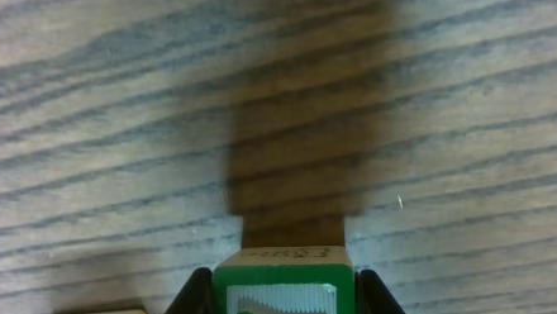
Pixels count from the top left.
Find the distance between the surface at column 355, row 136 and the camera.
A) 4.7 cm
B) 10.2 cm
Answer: B
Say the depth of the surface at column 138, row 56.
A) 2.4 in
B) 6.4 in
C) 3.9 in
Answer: C
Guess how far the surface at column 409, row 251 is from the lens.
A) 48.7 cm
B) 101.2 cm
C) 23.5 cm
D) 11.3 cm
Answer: D
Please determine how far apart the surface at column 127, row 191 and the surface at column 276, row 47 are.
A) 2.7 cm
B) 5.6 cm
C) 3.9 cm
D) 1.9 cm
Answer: B
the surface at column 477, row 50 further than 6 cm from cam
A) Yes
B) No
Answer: A
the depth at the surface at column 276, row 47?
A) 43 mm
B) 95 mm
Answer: B
